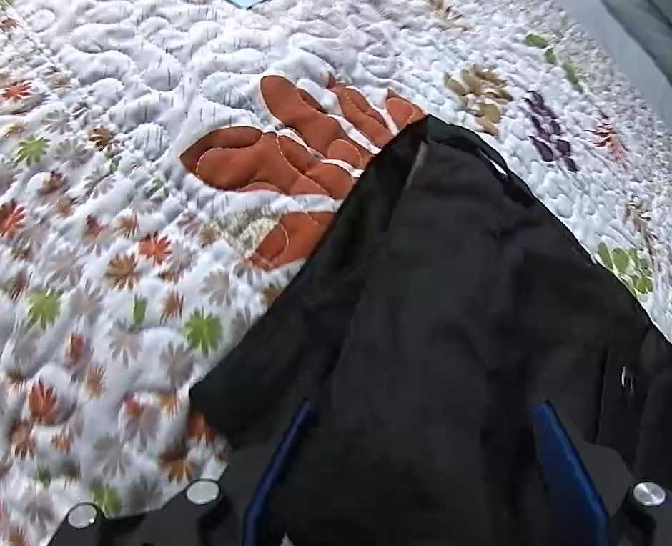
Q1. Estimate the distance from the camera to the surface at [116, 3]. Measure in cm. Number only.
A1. 17.8

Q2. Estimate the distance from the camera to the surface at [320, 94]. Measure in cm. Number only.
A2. 21.2

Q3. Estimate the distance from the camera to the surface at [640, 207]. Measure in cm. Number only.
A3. 37.8

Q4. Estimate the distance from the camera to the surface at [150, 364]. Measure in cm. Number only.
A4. 13.6

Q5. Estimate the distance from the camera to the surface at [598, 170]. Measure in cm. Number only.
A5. 35.4

